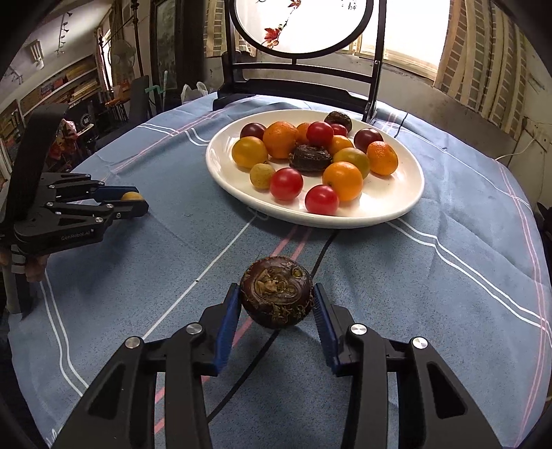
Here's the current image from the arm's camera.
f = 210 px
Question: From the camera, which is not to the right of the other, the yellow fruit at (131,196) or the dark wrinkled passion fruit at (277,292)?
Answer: the yellow fruit

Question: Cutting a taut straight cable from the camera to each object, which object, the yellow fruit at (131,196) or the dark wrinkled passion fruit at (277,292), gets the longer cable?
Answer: the yellow fruit

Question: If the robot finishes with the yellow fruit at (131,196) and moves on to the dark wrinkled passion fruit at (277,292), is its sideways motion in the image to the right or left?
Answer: right

